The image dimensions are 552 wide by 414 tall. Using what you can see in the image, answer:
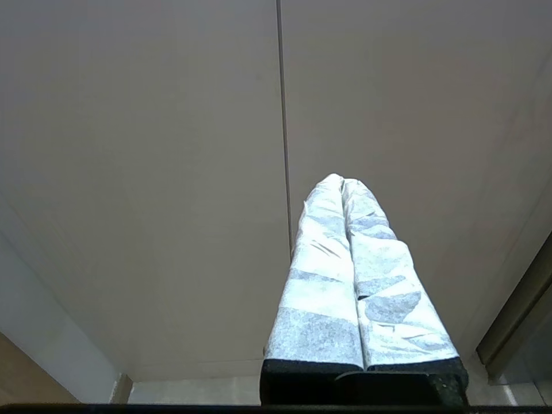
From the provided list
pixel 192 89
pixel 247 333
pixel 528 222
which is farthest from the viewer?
pixel 247 333

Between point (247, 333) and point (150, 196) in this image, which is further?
point (247, 333)

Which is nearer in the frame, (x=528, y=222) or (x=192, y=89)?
(x=192, y=89)

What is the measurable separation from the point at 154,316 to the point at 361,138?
29.56 inches

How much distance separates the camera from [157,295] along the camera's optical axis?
0.98 m

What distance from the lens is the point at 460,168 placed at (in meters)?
0.70

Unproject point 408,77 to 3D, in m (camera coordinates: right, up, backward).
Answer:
(0.213, 0.207, -0.586)

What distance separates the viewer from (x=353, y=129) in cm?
65.0

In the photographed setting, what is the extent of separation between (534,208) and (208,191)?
2.300 ft

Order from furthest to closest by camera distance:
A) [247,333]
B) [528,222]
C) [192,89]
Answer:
[247,333] > [528,222] > [192,89]

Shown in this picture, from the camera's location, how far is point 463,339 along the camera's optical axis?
1.16m

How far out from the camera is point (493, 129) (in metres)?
0.64

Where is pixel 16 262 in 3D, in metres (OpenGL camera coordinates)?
(-0.585, -0.127, -0.895)

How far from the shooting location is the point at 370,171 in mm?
709

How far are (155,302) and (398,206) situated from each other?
26.15 inches

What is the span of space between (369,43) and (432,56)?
10.2 centimetres

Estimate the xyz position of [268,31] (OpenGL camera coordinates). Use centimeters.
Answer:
(-1.0, 25.3, -54.5)

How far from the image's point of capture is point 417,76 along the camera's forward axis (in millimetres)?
583

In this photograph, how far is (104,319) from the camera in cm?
106.0

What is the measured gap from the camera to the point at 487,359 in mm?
1164

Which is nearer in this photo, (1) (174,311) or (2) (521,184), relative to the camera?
(2) (521,184)

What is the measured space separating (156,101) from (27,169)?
11.77 inches

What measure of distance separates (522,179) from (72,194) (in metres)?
0.89
